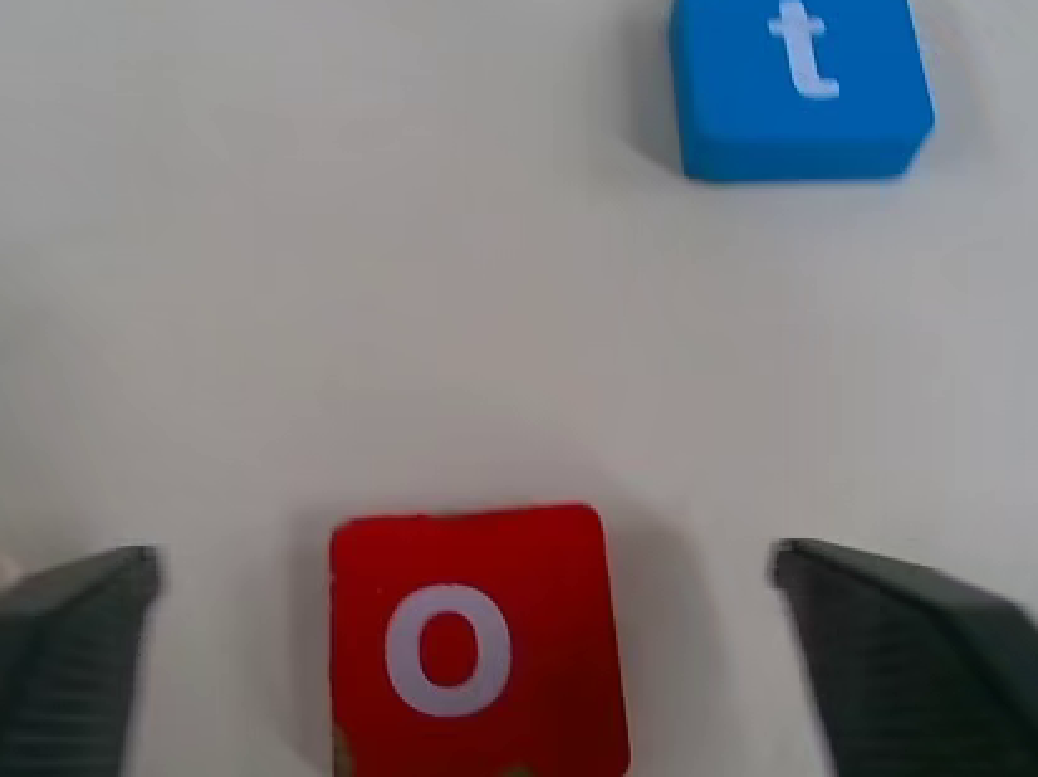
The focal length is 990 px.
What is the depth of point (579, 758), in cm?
10.7
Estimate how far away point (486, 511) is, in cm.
12.3
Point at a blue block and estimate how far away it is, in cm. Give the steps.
Pixel: (797, 66)
Opposite edges: (675, 75), (924, 68)
Size in the image = sqrt((924 - 675)^2 + (75 - 68)^2) = 249 px
True size: about 3.3 cm
Distance = focal length * true size / size in the image = 990 * 3.3 / 249 = 13.1 cm
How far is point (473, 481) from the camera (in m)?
0.12
